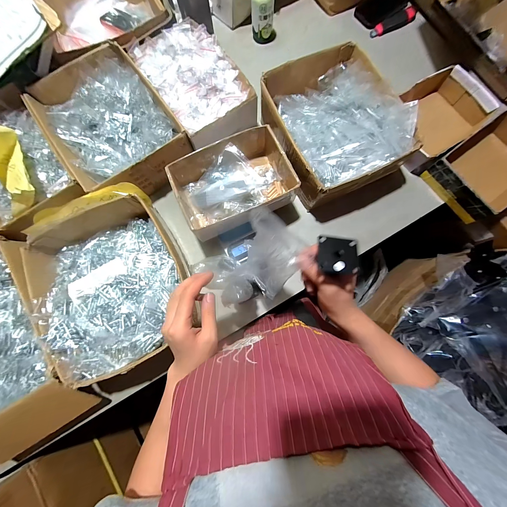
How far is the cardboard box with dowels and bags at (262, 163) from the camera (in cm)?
51.6
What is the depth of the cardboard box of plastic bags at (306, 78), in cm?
54.2
